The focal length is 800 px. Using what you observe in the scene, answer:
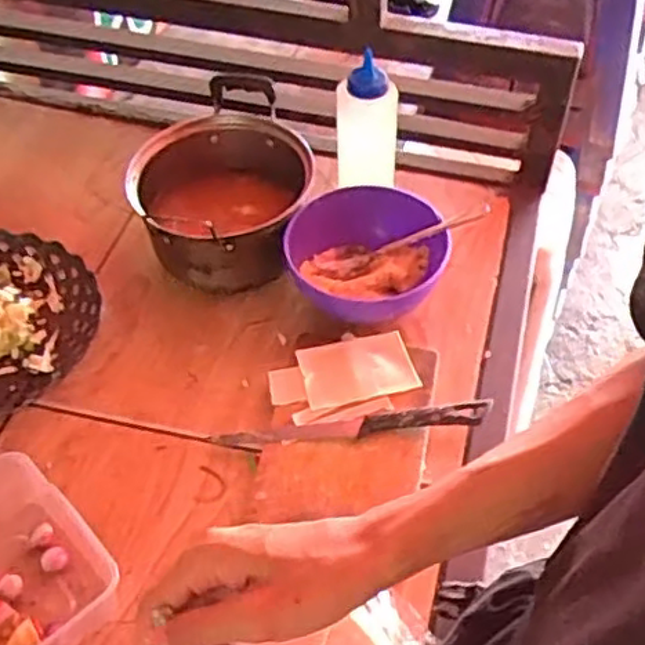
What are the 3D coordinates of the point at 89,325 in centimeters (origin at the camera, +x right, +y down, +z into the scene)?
(-22.2, 0.3, 78.1)

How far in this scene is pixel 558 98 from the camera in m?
0.83

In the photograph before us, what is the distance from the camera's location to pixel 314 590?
39.7 cm

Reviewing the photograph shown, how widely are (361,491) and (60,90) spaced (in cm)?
65.4

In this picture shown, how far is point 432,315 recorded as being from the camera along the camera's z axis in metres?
0.79

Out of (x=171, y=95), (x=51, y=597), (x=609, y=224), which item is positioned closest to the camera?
(x=51, y=597)

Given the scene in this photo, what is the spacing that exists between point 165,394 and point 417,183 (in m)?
0.38

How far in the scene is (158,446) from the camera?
0.70 m

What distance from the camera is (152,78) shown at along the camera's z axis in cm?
94.5

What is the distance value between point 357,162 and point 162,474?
0.42m

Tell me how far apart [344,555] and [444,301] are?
0.44 m

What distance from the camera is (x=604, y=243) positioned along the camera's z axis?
212.5 centimetres

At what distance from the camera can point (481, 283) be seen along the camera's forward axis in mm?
824

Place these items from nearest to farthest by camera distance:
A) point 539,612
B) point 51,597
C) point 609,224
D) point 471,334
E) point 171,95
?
1. point 539,612
2. point 51,597
3. point 471,334
4. point 171,95
5. point 609,224

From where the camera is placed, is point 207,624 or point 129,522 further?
point 129,522

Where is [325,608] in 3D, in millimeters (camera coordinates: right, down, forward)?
(1, 145, 399)

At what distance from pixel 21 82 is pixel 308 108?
36.8 centimetres

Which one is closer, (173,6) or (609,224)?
(173,6)

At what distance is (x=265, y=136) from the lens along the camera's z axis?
835 millimetres

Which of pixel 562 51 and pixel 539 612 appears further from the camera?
pixel 562 51

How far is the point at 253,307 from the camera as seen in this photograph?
0.79 metres

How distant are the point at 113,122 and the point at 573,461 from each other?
74.4 cm

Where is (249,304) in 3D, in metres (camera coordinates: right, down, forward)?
(-0.071, -0.017, 0.789)
